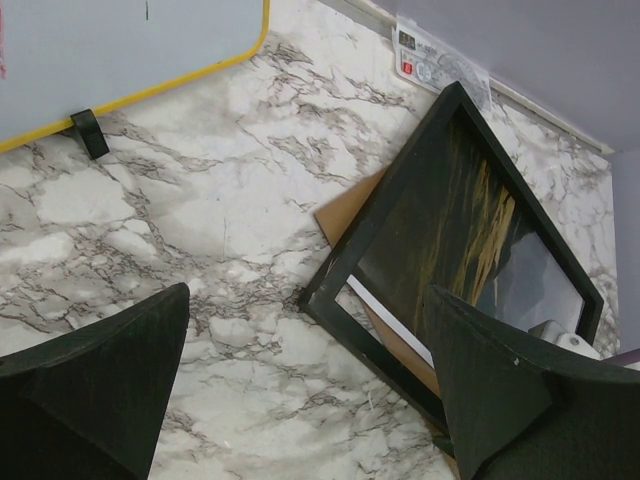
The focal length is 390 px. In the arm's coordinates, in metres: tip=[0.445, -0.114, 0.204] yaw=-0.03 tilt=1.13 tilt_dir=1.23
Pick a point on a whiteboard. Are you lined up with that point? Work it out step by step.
Whiteboard: at (121, 51)
Spot straight below the gripper: (182, 301)
Offset right in the picture ~ -0.062 m
Offset up in the picture ~ 0.155 m
Picture right, in the arm's axes = (cos(yaw), sin(yaw)) = (cos(-0.03), sin(-0.03)) = (1.000, -0.030)
Picture up, in the arm's axes = (-sin(yaw), cos(yaw)) = (0.030, 1.000)
Move = offset right * picture right + offset up * picture up = -0.062 * (1.000, -0.030) + 0.155 * (0.030, 1.000) = (-0.057, 0.157) m
Target = tip + move = (0.445, -0.114) + (-0.057, 0.157) = (0.388, 0.043) m
Distance to move = sqrt((-0.057)**2 + 0.157**2) = 0.167 m
Lined up (within 0.02 m)? 0.167 >= 0.02, so no
